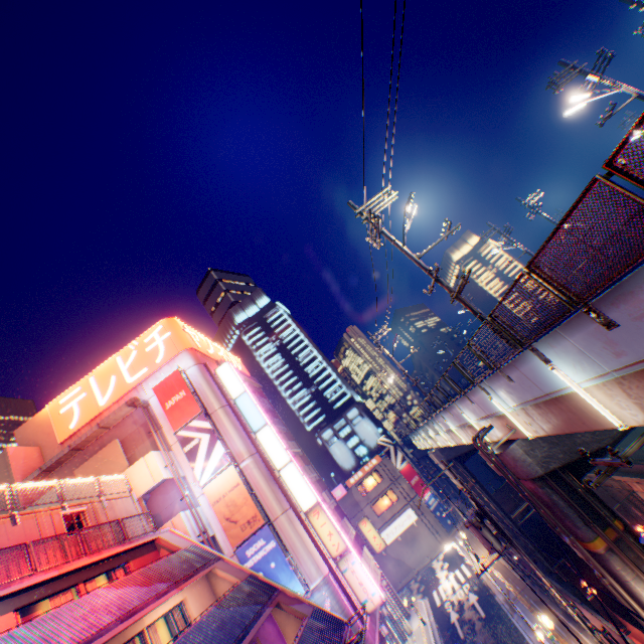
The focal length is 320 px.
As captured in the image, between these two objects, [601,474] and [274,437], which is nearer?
[601,474]

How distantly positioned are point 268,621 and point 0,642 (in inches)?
444

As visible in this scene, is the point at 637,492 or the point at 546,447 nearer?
the point at 546,447

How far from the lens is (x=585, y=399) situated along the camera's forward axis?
794cm

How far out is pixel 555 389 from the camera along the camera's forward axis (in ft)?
28.3

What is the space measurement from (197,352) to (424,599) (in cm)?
3254

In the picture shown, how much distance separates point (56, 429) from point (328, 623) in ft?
85.6

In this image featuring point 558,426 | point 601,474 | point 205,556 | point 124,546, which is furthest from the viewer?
point 205,556

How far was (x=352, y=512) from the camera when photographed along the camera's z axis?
1704 inches

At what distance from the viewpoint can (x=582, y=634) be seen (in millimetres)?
16031

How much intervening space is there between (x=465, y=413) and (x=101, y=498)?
20.4 m

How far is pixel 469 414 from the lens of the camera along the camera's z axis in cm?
1648

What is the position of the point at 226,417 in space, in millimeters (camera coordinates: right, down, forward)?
(-7461, 7461, 25266)

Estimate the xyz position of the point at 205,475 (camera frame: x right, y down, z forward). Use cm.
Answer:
(-825, 1089, 2286)

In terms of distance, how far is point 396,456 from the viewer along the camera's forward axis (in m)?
46.2

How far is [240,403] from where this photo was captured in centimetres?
2712

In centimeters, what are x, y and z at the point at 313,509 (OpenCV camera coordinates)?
(-62, 1354, 2323)

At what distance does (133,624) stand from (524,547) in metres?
32.6

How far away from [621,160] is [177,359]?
95.8ft

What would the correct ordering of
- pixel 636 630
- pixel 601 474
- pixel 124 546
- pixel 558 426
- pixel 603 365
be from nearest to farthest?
pixel 601 474
pixel 603 365
pixel 558 426
pixel 124 546
pixel 636 630

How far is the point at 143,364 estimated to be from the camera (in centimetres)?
2803

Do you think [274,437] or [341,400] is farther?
[341,400]

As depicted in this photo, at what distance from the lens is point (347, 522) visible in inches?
1303
